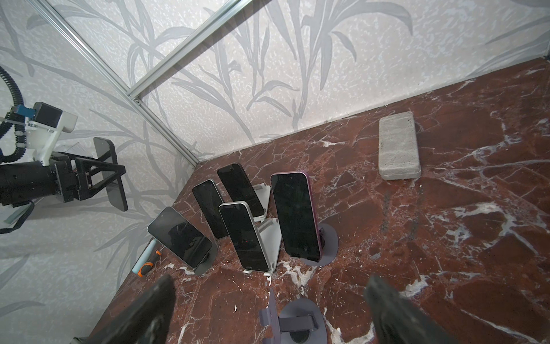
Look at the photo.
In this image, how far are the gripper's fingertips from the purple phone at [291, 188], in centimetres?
22.5 cm away.
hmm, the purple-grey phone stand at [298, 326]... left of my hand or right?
Right, as far as I can tell.
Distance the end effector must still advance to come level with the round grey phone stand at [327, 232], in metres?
The round grey phone stand at [327, 232]: 0.240 m.
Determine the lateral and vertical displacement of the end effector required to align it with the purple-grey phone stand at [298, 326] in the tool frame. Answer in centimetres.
The gripper should go 4.4 cm right and 23.1 cm down.
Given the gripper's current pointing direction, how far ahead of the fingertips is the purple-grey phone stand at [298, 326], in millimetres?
Approximately 100 mm.
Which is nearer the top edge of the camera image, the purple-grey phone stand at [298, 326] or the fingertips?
The fingertips are closer to the top edge than the purple-grey phone stand at [298, 326].
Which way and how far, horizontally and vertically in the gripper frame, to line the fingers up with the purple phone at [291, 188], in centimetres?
To line the gripper up with the purple phone at [291, 188] in its own frame, it should move 3.4 cm right and 7.3 cm down.
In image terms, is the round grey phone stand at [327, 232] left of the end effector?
No
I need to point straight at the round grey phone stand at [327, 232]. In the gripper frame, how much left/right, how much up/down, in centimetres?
The alignment correction needed for the round grey phone stand at [327, 232] in the gripper's frame is 11.7 cm right and 18.6 cm down.
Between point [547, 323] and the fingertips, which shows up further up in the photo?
The fingertips are further up in the photo.
